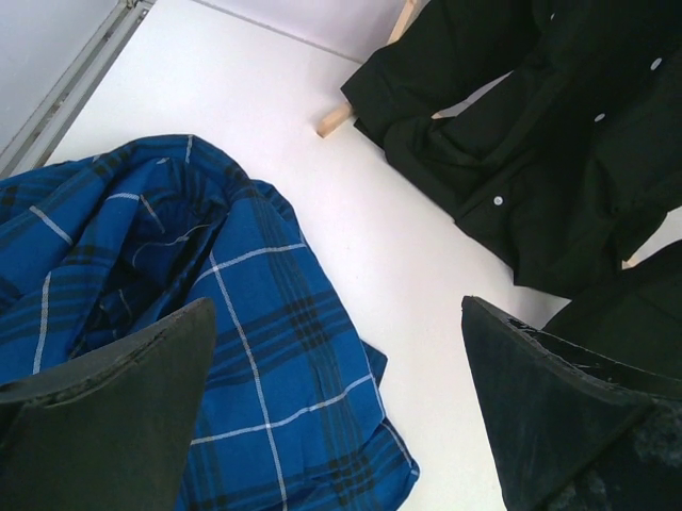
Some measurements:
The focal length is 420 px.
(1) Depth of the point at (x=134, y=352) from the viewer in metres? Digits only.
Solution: 0.094
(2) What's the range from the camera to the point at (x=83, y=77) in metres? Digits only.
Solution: 0.513
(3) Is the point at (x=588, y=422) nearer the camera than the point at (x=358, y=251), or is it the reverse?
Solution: point at (x=588, y=422)
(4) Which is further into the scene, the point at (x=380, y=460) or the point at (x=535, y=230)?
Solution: point at (x=535, y=230)
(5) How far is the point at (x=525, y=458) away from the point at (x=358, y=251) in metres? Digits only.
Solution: 0.397
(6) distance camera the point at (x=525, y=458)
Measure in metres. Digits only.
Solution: 0.098
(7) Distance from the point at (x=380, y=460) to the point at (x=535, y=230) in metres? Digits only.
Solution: 0.342
